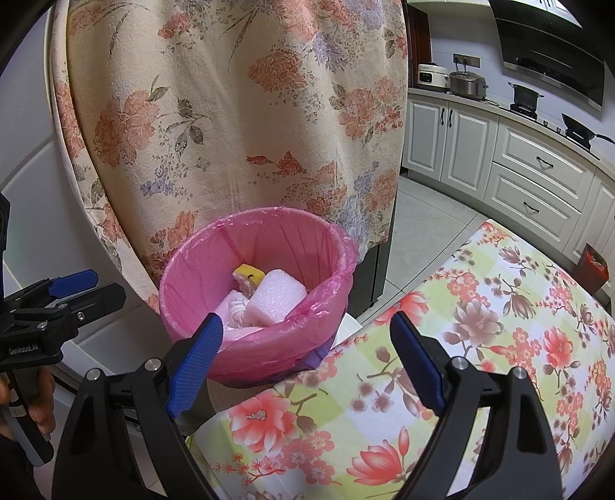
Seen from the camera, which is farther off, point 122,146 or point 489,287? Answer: point 489,287
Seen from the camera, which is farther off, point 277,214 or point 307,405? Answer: point 277,214
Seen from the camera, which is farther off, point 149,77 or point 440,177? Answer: point 440,177
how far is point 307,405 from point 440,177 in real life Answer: 183.2 centimeters
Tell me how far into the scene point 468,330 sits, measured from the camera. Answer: 23.6 centimeters
